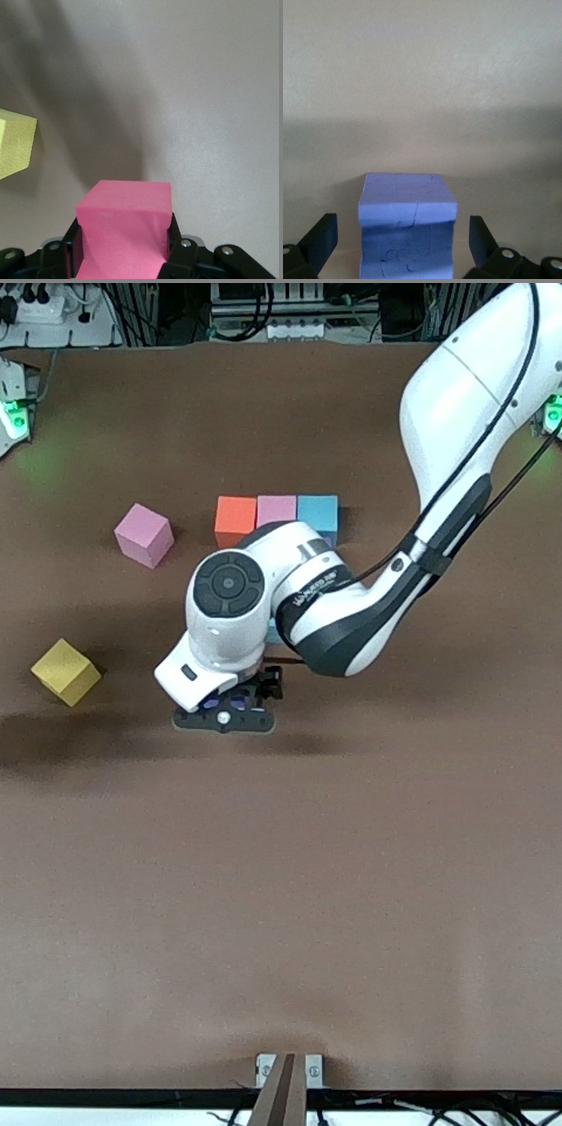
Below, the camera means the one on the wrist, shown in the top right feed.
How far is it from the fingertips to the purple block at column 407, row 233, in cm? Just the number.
3.0

